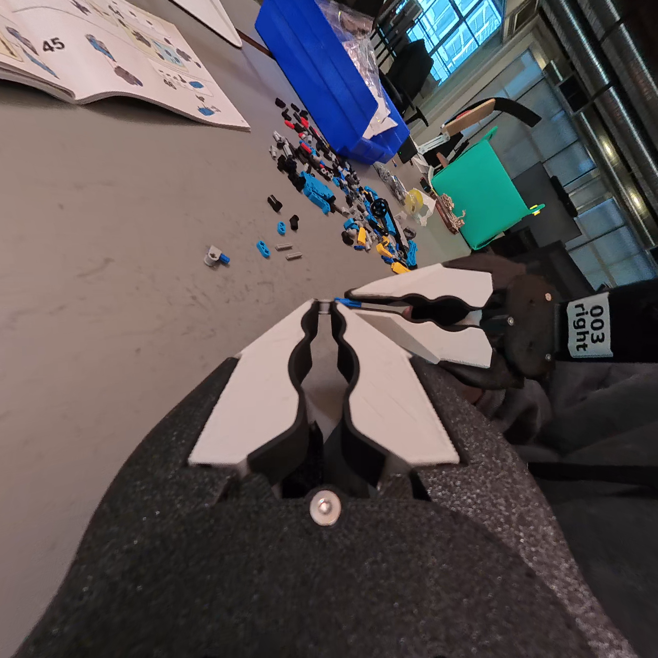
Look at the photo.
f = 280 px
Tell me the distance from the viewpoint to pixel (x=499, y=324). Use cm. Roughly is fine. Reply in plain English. The depth of pixel (x=499, y=324) is 19 cm.
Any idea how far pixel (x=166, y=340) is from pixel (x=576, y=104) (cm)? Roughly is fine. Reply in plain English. The straight-line distance between pixel (x=166, y=340) and pixel (x=576, y=104) is 723 cm.
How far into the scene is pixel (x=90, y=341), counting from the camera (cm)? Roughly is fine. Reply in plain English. Seen from the camera, pixel (x=90, y=341) lies at a depth of 13 cm.
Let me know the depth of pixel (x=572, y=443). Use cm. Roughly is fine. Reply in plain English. The estimated depth of pixel (x=572, y=443) from the camera is 27 cm.
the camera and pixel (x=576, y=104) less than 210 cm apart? Nope.
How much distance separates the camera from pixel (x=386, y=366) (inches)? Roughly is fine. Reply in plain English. Pixel (x=386, y=366) is at a depth of 4 in.
